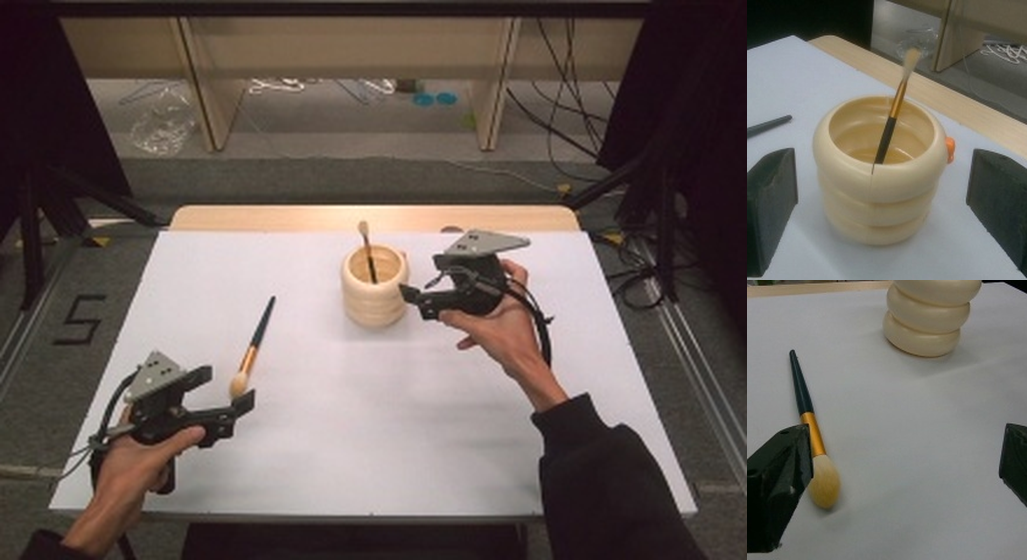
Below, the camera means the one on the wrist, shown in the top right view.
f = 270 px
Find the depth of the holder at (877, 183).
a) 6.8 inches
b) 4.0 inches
a) 6.8 inches

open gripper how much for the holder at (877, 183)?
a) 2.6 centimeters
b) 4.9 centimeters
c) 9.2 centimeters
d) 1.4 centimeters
c) 9.2 centimeters

